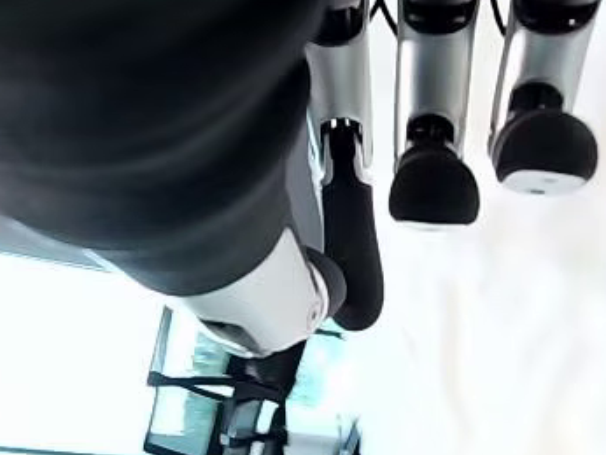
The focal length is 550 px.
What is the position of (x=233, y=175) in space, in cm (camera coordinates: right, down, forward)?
(-0.8, -0.6, 6.8)

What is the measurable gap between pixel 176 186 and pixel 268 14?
0.02 meters

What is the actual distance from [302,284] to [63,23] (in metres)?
0.06

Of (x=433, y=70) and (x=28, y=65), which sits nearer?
(x=28, y=65)

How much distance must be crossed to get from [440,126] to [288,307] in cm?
6.0

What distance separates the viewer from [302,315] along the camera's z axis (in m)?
0.10

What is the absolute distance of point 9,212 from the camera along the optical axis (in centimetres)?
6.9

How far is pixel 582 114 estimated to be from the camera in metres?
0.27

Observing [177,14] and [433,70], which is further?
[433,70]

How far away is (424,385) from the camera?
0.45 metres

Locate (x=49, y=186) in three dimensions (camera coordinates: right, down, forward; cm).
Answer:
(-2.8, -0.4, 6.6)

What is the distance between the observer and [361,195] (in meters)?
0.13

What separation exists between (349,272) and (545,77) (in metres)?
0.06

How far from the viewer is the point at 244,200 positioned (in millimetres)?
72

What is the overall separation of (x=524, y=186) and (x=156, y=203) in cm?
7.7

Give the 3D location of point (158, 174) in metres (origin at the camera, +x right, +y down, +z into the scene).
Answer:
(-0.016, -0.006, 0.064)

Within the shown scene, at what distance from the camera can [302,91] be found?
0.07m

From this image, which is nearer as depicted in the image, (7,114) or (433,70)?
(7,114)

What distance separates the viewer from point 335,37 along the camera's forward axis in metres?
0.12

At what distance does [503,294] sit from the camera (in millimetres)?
332

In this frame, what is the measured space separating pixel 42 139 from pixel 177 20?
1.8cm
